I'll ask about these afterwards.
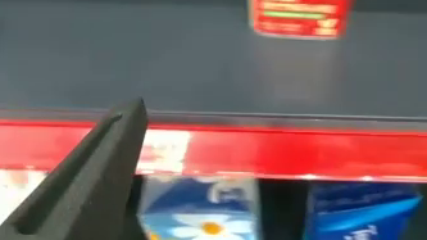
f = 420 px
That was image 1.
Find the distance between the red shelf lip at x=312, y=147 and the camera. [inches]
Approx. 11.5 in.

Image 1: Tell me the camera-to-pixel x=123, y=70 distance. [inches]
Approx. 13.8 in.

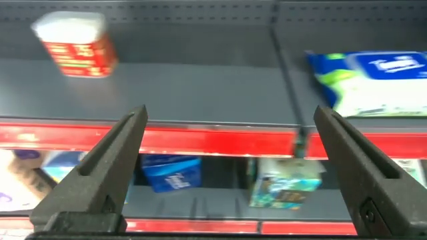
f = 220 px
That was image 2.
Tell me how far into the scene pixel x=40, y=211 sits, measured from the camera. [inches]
Approx. 2.5 in.

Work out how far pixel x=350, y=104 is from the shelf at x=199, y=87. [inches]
Approx. 8.4 in.

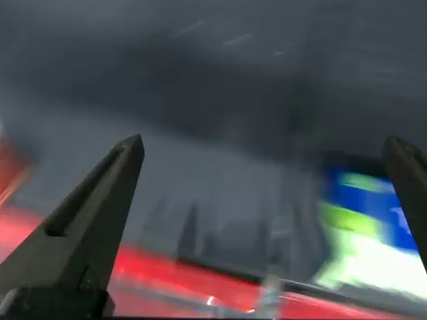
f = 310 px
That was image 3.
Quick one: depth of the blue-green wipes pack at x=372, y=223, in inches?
Approx. 10.8 in.

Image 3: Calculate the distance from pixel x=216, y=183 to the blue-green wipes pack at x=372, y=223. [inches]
Approx. 6.5 in.

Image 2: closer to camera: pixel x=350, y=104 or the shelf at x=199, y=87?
Pixel x=350, y=104.

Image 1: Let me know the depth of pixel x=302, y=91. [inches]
Approx. 12.4 in.

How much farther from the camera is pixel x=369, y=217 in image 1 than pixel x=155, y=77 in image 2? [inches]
7.3 in.

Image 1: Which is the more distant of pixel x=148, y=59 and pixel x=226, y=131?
Pixel x=148, y=59.

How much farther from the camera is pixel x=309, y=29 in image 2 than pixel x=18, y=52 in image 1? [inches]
3.7 in.

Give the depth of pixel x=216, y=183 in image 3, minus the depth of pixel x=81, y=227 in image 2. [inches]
11.5 in.

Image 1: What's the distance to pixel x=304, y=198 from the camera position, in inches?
Approx. 28.3 in.

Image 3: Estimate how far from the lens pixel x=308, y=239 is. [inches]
Approx. 12.4 in.

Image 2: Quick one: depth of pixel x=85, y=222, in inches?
Approx. 2.4 in.

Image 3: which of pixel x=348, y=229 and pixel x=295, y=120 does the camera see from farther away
Pixel x=295, y=120.

